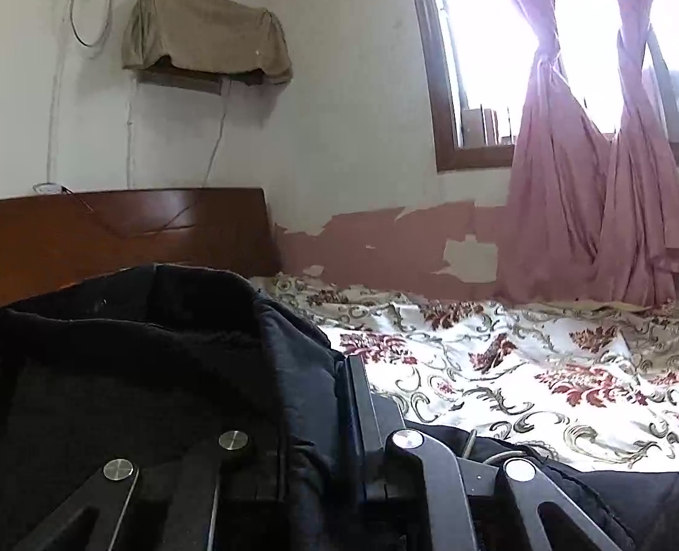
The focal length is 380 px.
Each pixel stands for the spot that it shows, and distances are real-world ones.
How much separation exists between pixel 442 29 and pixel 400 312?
107.1 centimetres

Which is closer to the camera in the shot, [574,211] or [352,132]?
[574,211]

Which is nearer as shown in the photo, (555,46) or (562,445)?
(562,445)

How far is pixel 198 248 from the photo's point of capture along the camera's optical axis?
147.4 cm

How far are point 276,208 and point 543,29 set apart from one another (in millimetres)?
1437

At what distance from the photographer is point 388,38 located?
1332 mm

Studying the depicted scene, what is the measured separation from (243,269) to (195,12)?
121.3 cm

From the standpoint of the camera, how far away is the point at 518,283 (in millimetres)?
1151

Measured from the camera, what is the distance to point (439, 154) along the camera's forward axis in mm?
1306

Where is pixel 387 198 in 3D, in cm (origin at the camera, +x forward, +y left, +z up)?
(146.5, -19.0, 30.3)

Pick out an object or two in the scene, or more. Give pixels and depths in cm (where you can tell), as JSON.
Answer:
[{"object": "black garment", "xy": [139, 348]}, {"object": "floral bedspread", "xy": [585, 379], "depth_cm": 46.3}]

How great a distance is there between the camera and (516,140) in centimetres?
109.4

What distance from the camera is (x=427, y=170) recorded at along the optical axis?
1.343 m

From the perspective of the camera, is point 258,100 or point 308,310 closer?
point 308,310

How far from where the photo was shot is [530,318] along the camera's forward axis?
34.73 inches

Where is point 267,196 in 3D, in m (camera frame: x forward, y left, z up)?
(1.842, 0.354, 0.396)

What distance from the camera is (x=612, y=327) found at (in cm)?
75.6

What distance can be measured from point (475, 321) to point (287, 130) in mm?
1290
